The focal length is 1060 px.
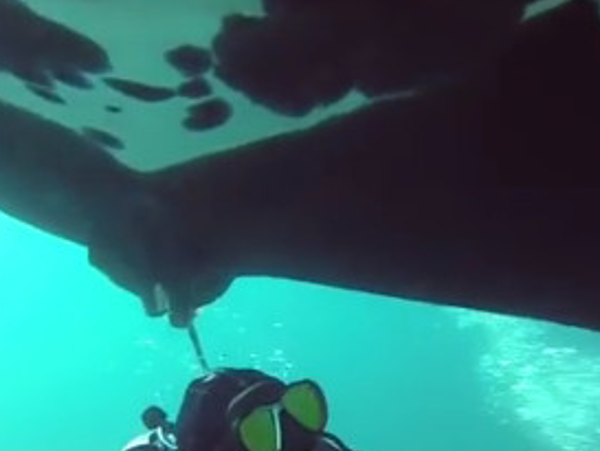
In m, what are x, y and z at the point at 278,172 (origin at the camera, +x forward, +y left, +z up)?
(3.44, 0.07, 0.17)

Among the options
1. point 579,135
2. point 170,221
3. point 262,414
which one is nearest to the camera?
point 262,414

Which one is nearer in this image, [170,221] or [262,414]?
[262,414]

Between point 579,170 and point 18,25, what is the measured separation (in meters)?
1.70

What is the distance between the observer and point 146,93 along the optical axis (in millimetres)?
3068

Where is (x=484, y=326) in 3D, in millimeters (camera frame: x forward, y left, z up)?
(23518, -3917, -2172)

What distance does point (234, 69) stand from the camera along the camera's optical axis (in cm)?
291

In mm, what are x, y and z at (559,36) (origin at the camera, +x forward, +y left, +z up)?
(2838, -658, 484)

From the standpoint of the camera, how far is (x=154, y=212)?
3724mm

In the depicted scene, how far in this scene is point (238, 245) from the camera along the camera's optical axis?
3.88 meters

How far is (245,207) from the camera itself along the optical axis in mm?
3652

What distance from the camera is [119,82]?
9.83ft

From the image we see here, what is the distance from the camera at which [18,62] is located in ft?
9.59

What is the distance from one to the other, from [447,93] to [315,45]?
434mm

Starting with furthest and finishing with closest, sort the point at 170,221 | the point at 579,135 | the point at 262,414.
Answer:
the point at 170,221 → the point at 579,135 → the point at 262,414

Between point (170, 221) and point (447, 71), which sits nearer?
point (447, 71)

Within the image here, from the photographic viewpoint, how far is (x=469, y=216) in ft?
11.5

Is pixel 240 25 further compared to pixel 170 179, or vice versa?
pixel 170 179

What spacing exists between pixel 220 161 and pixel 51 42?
816 millimetres

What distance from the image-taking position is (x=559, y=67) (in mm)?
2945

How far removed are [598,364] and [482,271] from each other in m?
19.7

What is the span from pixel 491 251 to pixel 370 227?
405 mm

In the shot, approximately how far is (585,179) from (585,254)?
371mm
